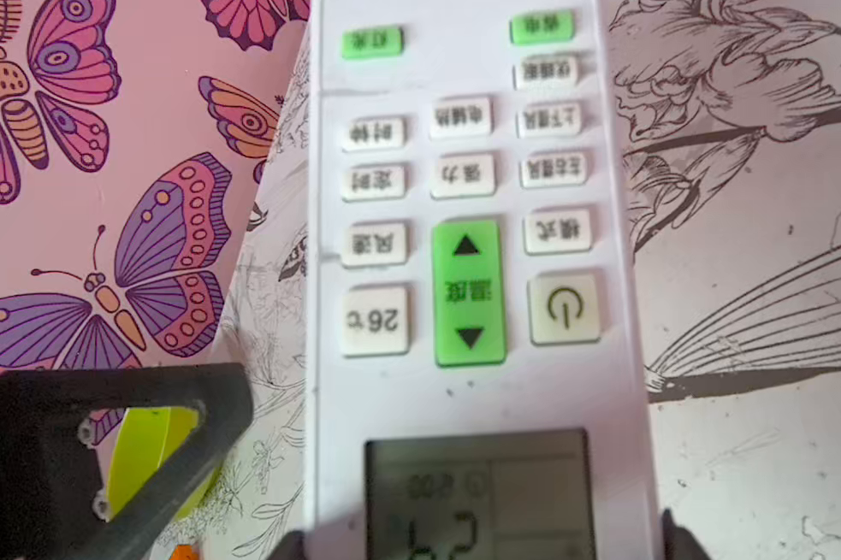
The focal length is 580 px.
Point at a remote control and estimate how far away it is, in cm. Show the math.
Position in the image: (468, 268)
Edges: (308, 293), (633, 291)
Apparent span = √((633 - 308)² + (293 - 291)²) = 325 px
Real span ≈ 5.2 cm
Depth = focal length · real span / apparent span = 580 · 5.2 / 325 = 9.3 cm
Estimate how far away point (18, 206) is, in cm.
47.7
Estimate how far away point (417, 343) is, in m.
0.09
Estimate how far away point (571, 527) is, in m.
0.09
